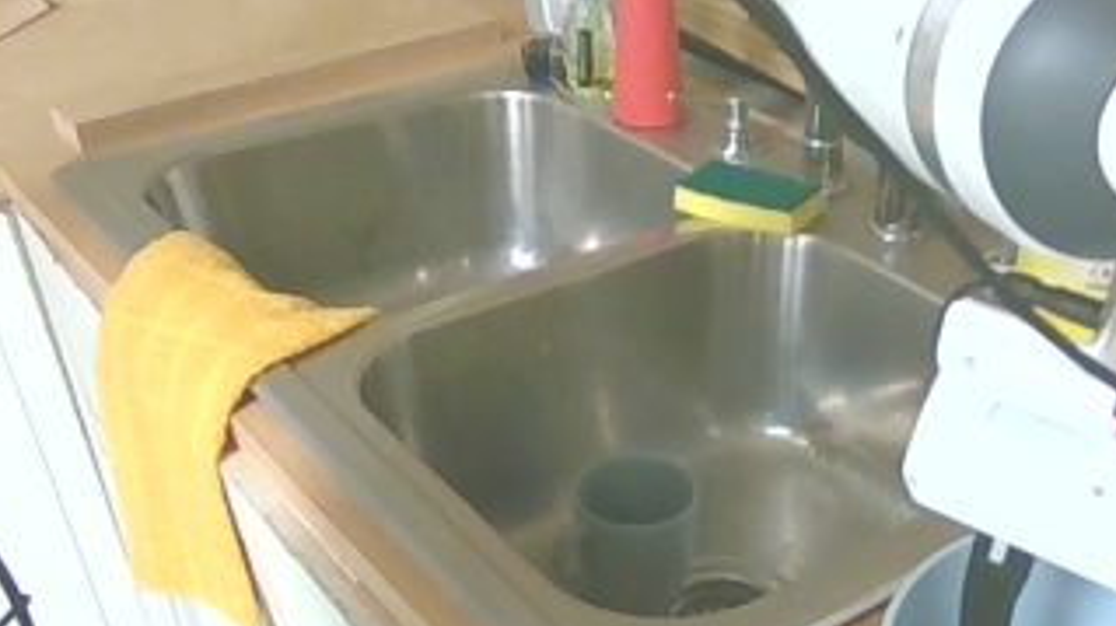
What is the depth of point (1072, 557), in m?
0.504
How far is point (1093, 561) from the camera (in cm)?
49.9
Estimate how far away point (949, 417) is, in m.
0.518
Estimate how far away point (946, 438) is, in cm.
52.2
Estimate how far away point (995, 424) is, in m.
0.511
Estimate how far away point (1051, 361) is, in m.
0.491
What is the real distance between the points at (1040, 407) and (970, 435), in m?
0.031
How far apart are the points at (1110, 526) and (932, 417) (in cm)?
7.8
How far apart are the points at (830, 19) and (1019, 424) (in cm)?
15.9
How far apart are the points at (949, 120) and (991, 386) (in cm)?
14.7
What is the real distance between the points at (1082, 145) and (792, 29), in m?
0.140
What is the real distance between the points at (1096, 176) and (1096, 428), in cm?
14.2
